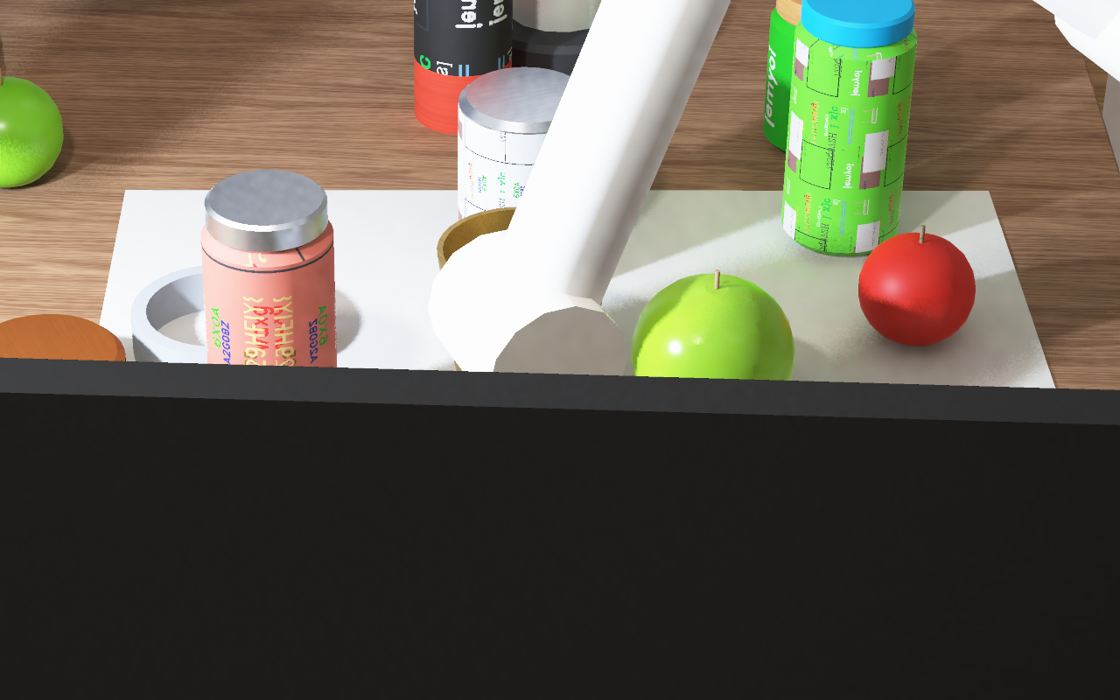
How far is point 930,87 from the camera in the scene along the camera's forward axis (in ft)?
5.843

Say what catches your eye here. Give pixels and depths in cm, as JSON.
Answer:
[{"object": "jar", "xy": [848, 123], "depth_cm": 154.5}]

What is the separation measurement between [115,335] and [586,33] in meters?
0.437

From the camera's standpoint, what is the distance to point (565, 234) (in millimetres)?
1194

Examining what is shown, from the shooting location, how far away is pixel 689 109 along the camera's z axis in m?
1.749

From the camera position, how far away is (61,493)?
0.895 metres

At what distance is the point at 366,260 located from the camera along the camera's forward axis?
1583 millimetres

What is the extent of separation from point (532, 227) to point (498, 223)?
241 millimetres

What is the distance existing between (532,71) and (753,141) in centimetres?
21.9

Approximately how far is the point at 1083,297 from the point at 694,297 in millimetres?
274

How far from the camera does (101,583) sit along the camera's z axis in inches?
35.99

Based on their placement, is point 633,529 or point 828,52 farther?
point 828,52

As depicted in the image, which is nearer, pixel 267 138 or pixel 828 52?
pixel 828 52

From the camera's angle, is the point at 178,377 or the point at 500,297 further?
the point at 500,297

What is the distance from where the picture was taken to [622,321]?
153.4 cm

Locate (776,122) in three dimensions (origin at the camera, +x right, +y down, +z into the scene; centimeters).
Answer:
(13.1, -13.7, 169.0)

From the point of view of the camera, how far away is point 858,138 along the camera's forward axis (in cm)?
155.0

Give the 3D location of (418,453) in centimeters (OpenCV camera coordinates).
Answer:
(-4.5, 3.3, 88.4)
